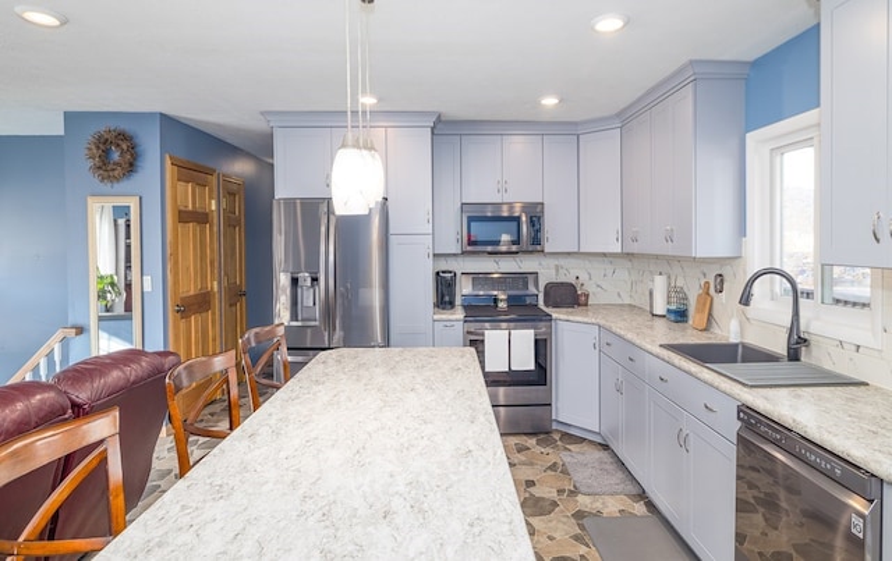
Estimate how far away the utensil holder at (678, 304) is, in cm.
351.8
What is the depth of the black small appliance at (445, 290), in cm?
427.0
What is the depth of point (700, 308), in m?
3.17
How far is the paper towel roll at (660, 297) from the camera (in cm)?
373.4
